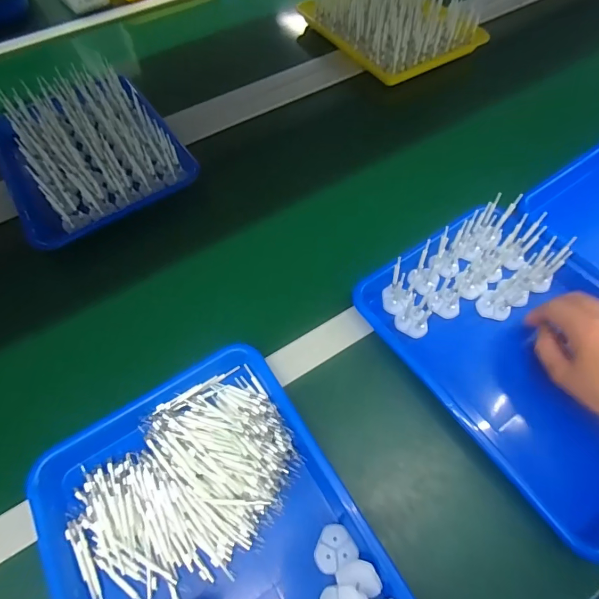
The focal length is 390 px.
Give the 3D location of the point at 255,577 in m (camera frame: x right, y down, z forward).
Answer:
(-0.038, 0.244, 0.351)

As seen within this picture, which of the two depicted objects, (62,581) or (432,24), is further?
(432,24)

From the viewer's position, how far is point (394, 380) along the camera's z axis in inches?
17.16

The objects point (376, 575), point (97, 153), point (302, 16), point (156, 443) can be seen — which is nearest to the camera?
point (376, 575)

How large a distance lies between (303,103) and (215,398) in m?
0.611

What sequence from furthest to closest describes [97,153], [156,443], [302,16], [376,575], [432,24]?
[302,16] → [432,24] → [97,153] → [156,443] → [376,575]

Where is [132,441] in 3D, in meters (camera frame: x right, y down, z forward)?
(-0.171, 0.145, 0.408)

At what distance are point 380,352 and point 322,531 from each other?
189 mm

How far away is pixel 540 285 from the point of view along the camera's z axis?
0.474 metres

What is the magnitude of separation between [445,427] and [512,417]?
0.227ft

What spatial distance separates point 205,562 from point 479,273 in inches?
16.31

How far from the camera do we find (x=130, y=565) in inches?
13.83

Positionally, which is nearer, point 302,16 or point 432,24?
point 432,24

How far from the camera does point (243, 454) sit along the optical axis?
0.380 metres

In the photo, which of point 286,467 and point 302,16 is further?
point 302,16

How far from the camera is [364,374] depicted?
0.443 meters

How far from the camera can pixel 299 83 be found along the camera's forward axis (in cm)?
74.8

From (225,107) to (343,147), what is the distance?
257 millimetres

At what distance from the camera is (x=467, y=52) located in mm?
729

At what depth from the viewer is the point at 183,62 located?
2.458ft

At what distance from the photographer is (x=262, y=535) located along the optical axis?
0.362m

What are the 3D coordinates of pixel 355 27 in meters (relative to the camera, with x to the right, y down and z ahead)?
(0.108, -0.519, 0.734)

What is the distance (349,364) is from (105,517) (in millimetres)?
278
